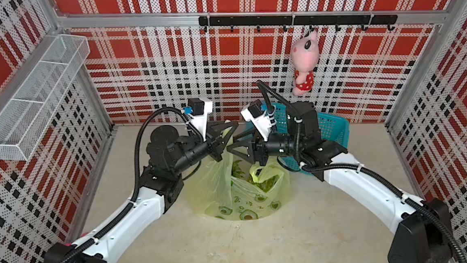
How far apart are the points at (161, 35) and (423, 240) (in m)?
0.906
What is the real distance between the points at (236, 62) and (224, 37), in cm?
10.5
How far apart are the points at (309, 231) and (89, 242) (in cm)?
66.4
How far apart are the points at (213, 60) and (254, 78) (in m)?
0.170
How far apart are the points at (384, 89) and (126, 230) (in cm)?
106.9
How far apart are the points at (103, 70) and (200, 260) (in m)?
0.742
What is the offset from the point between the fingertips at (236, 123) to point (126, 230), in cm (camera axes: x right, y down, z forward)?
-18.4, 20.4, -23.3
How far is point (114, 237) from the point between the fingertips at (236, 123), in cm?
38.3
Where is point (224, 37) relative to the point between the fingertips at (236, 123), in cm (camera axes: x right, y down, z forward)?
-4.1, -31.0, 25.3
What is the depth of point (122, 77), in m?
1.107
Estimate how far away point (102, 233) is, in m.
0.482
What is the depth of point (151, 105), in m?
1.219
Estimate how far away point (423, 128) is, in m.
1.075
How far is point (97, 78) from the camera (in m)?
1.100
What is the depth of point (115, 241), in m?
0.477
